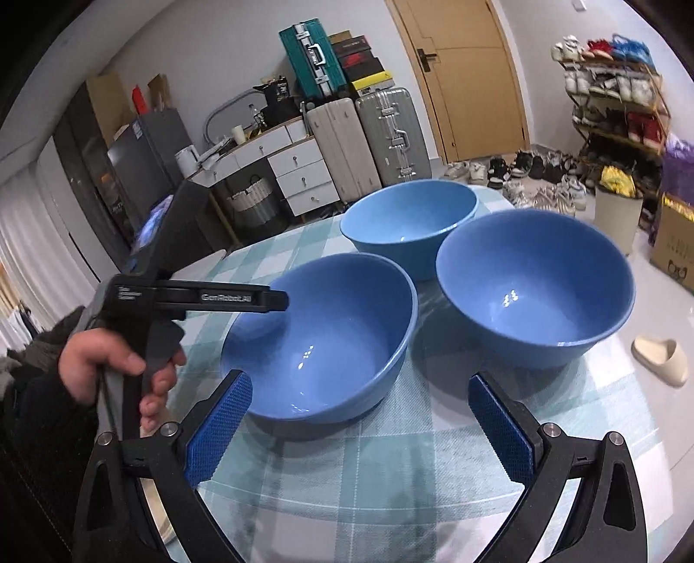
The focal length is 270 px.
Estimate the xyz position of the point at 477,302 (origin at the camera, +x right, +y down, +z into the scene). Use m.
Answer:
(0.110, 0.002, 0.232)

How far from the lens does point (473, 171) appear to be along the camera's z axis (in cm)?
145.4

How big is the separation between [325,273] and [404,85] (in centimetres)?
210.4

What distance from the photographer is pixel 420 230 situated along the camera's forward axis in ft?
1.188

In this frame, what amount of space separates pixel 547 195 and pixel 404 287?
127.7 centimetres

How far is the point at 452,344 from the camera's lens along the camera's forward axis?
241 mm

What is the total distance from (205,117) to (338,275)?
7.713ft

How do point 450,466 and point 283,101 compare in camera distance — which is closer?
point 450,466

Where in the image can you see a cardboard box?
(677, 251)

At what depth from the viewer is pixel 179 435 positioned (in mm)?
62

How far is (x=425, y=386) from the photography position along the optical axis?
219mm

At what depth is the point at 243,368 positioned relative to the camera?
211 millimetres

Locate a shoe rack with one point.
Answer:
(616, 100)

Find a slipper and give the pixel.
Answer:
(659,355)

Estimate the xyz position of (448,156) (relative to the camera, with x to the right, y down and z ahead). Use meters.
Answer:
(0.752, -1.221, 1.924)

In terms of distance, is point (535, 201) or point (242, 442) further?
point (535, 201)

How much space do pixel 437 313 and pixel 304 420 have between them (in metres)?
0.182

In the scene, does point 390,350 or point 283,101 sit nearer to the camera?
point 390,350

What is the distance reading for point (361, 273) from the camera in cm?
24.5

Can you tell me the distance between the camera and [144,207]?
153.5cm
